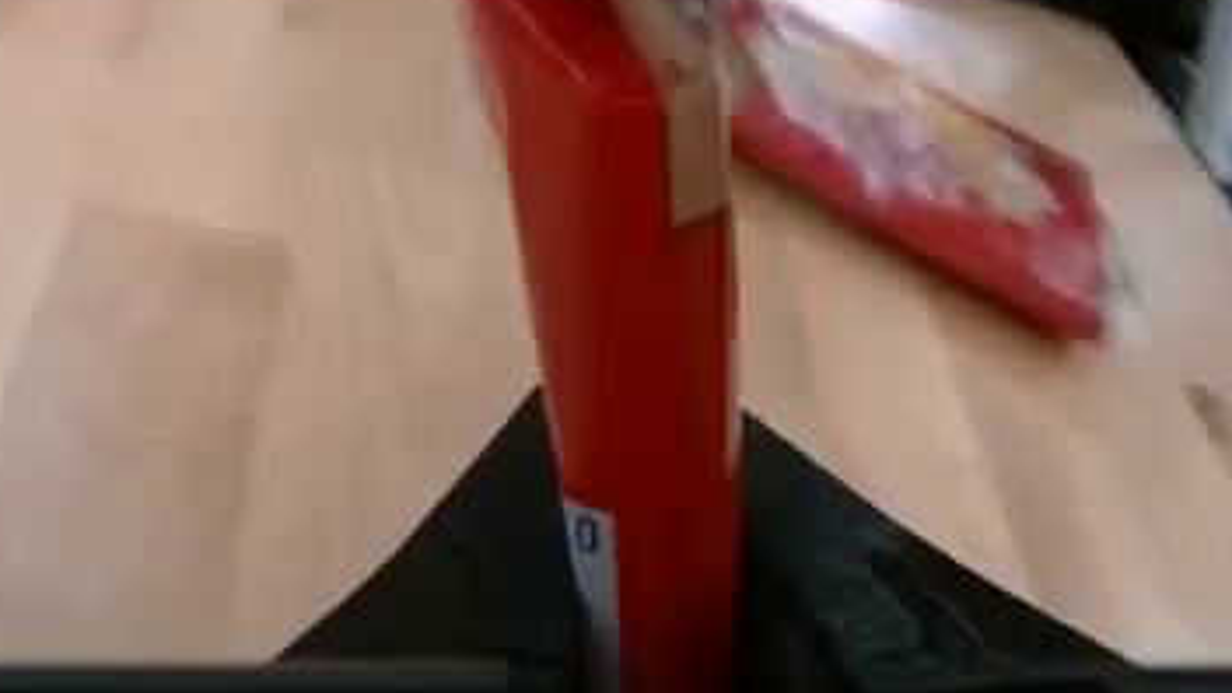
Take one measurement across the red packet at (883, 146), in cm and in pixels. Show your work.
Physical span ≈ 12.8 cm
Opposite edges: (752, 72), (1109, 273)
Span in pixels = sqrt((1109 - 752)^2 + (273 - 72)^2) = 410 px
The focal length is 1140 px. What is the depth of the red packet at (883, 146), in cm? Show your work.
Distance from the camera = focal length * physical span / span in pixels = 1140 * 12.8 / 410 = 35.6 cm
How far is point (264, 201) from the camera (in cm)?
27.0
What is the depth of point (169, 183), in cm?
26.3
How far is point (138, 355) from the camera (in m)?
0.228
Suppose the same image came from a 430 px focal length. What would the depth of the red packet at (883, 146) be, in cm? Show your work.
Distance from the camera = focal length * physical span / span in pixels = 430 * 12.8 / 410 = 13.4 cm
